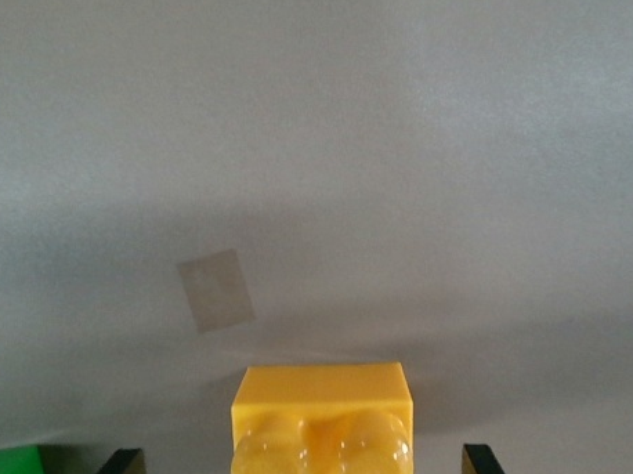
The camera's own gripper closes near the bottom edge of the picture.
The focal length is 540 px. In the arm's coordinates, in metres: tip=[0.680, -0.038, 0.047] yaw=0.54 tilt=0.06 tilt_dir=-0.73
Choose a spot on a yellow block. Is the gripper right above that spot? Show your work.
Yellow block: at (331, 424)
Where the gripper would land: (307, 445)
Gap right in the image ~ 0.008 m
Gap up in the image ~ 0.001 m
Image right, in the arm's axes = (cos(yaw), sin(yaw)) = (cos(0.54), sin(0.54)) = (0.858, 0.514)
Image up, in the arm's axes = (-sin(yaw), cos(yaw)) = (-0.514, 0.858)
Move = gap right * image right + gap up * image up = 0.008 * (0.858, 0.514) + 0.001 * (-0.514, 0.858) = (0.006, 0.005) m
Goal = tip + move = (0.680, -0.038) + (0.006, 0.005) = (0.686, -0.033) m
Distance to move = sqrt(0.006**2 + 0.005**2) = 0.008 m
Lined up (within 0.02 m)? 0.008 < 0.02, so yes
